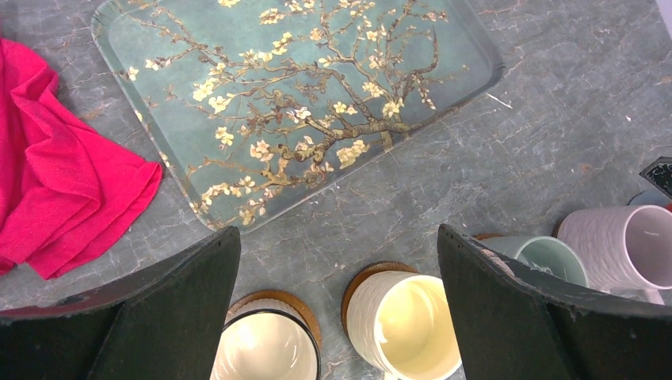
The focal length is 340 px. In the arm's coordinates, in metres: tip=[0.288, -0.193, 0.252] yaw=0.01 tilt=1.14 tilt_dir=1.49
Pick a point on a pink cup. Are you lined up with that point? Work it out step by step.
Pink cup: pixel (619, 237)
Where the gripper would land, going straight down: (299, 260)
Offset right in the image: about 0.330 m
Offset up in the image: about 0.019 m
Image right, in the arm's axes = (cos(yaw), sin(yaw)) = (cos(0.01), sin(0.01)) = (1.000, 0.010)
Image up, in the arm's axes = (-sin(yaw), cos(yaw)) = (-0.010, 1.000)
Move = offset right * image right + offset up * image up = 0.330 * (1.000, 0.010) + 0.019 * (-0.010, 1.000) = (0.330, 0.022) m
Goal = tip + move = (0.288, -0.193) + (0.330, 0.022) = (0.618, -0.171) m
Distance to move = sqrt(0.330^2 + 0.022^2) = 0.331 m
Lined up (within 0.02 m)? 0.331 >= 0.02, so no
